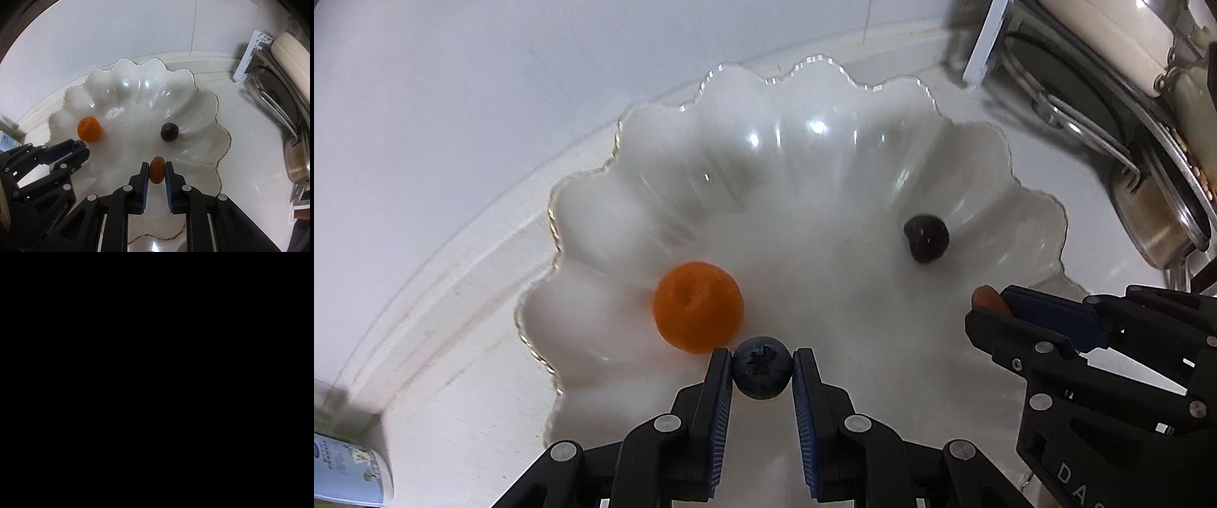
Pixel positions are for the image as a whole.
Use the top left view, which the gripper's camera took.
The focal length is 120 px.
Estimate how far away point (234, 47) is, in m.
0.20
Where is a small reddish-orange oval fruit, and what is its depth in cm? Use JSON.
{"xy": [156, 170], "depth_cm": 11.3}
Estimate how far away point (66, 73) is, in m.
0.18
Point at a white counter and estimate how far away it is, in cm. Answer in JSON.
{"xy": [252, 155], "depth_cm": 18.1}
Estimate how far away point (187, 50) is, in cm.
21.4
